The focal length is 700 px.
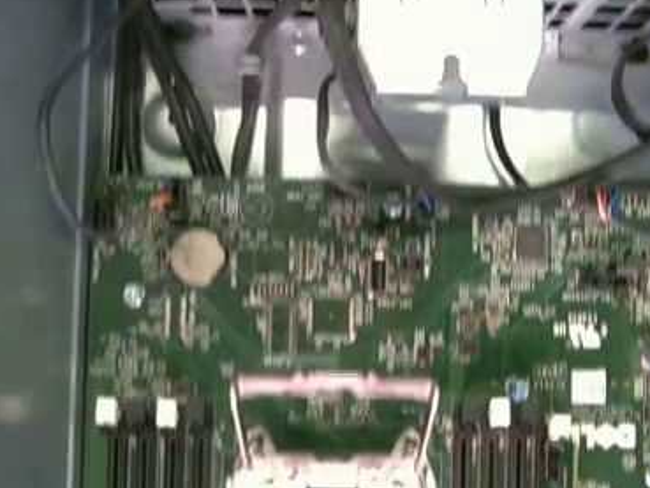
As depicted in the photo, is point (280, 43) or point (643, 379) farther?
point (280, 43)

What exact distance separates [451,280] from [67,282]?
5.40 inches

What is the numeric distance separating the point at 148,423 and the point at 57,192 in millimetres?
85

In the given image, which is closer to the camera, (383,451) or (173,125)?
(383,451)

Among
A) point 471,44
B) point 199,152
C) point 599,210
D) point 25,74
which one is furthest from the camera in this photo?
point 199,152

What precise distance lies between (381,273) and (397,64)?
8.5 cm

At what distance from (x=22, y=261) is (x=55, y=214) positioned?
0.03 m

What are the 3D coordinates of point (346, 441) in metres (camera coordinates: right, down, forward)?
(0.008, 0.073, 0.254)

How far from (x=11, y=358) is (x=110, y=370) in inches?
2.26

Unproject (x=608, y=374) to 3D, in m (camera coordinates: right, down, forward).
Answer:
(0.106, 0.049, 0.255)

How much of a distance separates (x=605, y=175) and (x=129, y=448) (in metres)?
0.20

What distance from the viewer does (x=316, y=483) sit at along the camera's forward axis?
0.25 metres

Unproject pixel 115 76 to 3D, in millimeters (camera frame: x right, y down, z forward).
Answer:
(-82, -65, 280)

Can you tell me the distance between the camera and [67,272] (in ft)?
0.80

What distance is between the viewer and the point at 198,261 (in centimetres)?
25.5

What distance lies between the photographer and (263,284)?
0.26 meters

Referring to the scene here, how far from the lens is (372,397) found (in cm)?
25.5

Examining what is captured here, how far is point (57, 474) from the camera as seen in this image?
237mm

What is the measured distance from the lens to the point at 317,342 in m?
0.26

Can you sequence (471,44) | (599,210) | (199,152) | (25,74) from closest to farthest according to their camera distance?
(471,44)
(25,74)
(599,210)
(199,152)

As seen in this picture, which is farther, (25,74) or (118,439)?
(118,439)

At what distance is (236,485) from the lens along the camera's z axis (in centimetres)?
25.1

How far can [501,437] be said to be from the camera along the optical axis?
0.25 m
